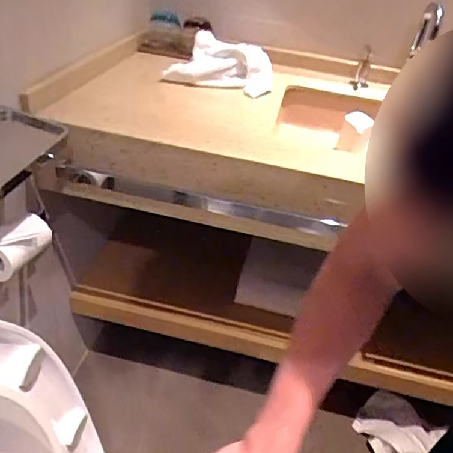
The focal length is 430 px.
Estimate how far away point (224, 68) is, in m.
0.970
